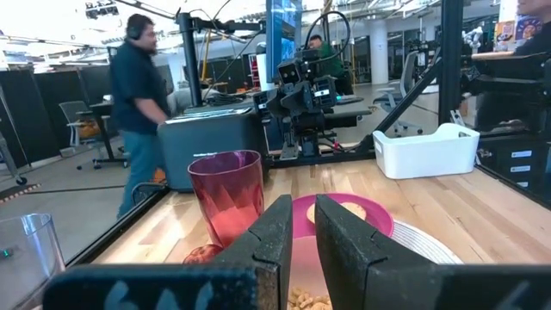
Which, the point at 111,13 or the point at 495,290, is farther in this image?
the point at 111,13

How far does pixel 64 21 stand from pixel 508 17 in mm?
6048

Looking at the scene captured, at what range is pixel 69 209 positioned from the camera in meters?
2.85

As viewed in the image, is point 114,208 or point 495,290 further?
point 114,208

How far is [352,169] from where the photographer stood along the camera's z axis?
698 mm

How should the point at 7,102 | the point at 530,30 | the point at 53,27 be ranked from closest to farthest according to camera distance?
the point at 530,30 → the point at 7,102 → the point at 53,27

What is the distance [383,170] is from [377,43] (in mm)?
4629

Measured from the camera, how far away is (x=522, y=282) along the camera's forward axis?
0.116 ft

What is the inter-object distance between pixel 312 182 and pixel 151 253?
1.178 ft

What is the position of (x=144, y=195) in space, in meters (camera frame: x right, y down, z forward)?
(-0.326, 0.091, 0.675)

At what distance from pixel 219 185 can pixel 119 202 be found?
9.954 ft

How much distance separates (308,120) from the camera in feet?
2.37

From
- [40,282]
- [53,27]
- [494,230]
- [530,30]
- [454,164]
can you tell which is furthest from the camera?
[53,27]

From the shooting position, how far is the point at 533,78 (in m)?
0.72

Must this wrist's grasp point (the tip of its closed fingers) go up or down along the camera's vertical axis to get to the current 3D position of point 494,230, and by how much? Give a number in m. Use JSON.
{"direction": "down", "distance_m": 0.085}

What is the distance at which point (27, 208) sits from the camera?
118.70 inches

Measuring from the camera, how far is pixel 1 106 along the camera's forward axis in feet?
12.34

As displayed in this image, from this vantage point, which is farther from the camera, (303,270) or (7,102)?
(7,102)

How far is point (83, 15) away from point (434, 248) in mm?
5972

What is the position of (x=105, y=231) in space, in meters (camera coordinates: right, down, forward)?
(-0.321, 0.137, 0.514)

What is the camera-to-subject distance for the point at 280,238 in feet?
0.23

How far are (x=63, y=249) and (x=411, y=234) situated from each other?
2592 mm

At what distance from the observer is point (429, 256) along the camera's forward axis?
36.1 cm

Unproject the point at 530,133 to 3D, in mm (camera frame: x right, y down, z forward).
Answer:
(653, -63, 713)

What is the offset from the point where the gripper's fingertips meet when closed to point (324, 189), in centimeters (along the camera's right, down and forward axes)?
(8.9, 5.1, 49.4)

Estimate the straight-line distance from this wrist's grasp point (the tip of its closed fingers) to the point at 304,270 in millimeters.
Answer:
241

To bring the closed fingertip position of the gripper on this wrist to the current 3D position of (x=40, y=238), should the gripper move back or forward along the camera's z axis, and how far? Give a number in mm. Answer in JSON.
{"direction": "forward", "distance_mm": 153}
